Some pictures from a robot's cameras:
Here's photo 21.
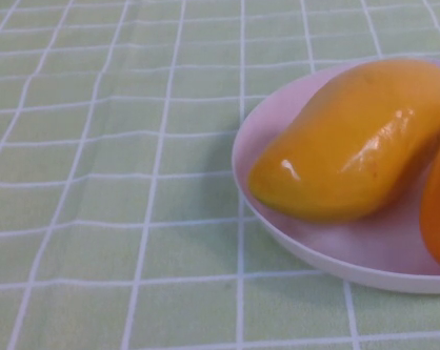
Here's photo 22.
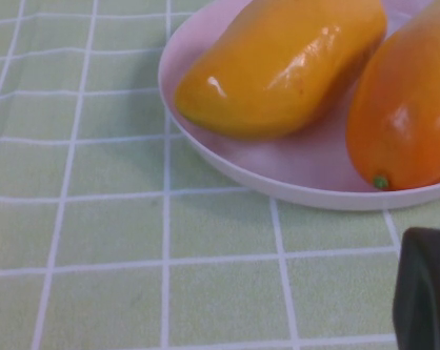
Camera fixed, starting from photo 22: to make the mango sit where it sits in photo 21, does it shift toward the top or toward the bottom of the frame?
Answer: Toward the bottom.
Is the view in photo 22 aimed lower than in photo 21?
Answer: Yes.
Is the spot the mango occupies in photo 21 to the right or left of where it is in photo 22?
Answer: Right.
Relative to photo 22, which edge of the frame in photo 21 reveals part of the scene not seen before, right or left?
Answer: Left.
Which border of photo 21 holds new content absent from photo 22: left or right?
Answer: Left.
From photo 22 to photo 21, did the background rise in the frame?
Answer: No.
